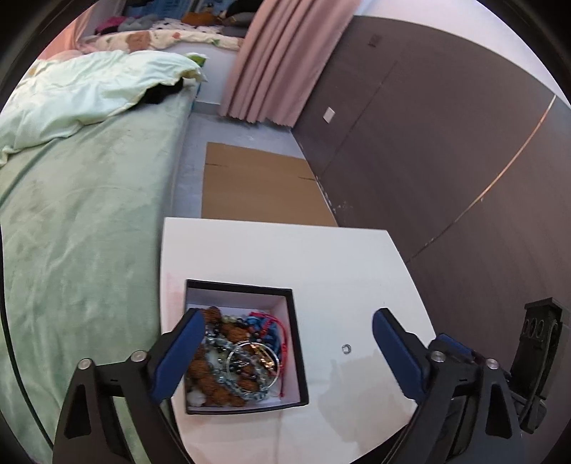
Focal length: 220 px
* **the spot at pixel (264,91) depth (from camera):** 48.8in.
* **lens-to-spot at pixel (352,338) distance:** 11.0in.
* **the spot at pixel (401,408) depth:** 9.1in.
* **the spot at pixel (352,338) ↔ the spot at pixel (254,415) distance:** 6.6in.
